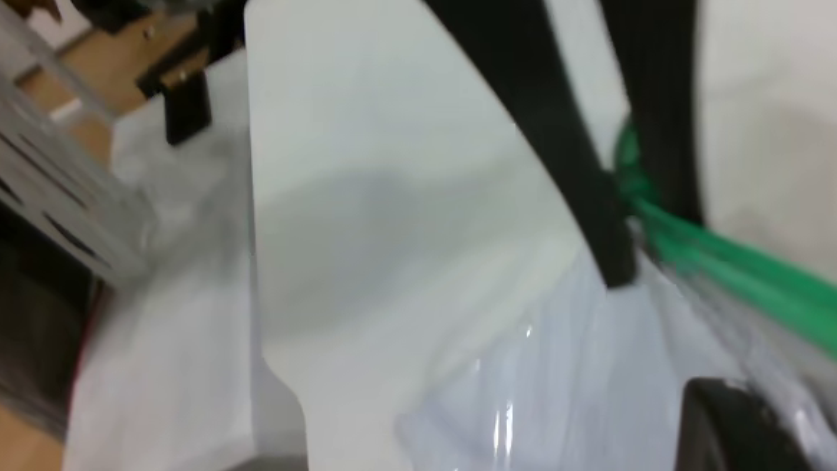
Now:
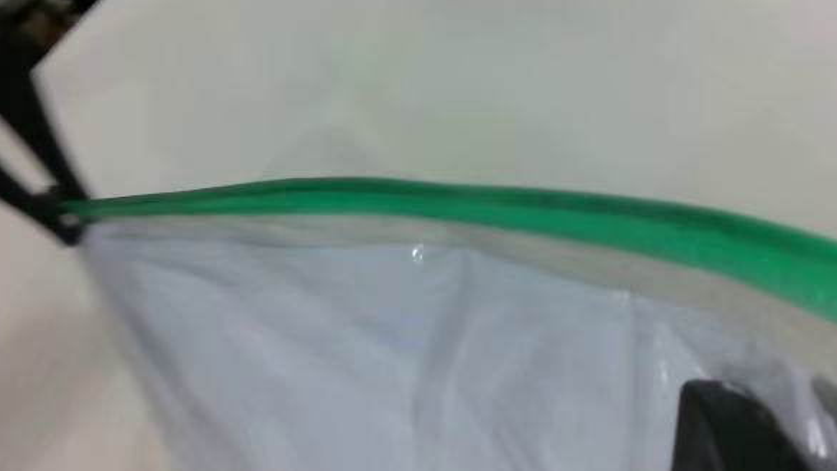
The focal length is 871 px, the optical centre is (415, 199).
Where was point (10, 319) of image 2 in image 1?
[343, 172]
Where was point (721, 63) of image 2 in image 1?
out of view
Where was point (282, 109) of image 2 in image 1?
[729, 57]
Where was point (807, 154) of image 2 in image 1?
out of view
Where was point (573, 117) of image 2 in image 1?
out of view
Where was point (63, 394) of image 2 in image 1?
[386, 276]
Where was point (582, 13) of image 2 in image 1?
out of view
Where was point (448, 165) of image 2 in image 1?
out of view
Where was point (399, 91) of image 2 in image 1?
out of view
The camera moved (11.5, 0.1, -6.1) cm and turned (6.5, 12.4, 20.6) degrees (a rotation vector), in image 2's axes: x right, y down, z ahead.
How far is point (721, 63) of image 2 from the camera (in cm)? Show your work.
In image 1: out of view, so can't triangulate
Estimated depth: about 37.7 cm
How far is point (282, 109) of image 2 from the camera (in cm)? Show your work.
In image 1: (729, 57)
Lens distortion: small
Corrected for the turn = (729, 57) rotated by (-6.5, -12.4, -20.6) degrees = (481, 97)
Shift in x = 481 - 282 = 199 px
Pixels from centre = 481 - 415 = 66 px
Depth = (focal length * move right - pixels from centre * move ahead) / shift = (871 * 11.5 - 66 * (-6.1)) / 199 = (10016.5 - (-402.6)) / 199 = 10419.1 / 199 = 52.4 cm
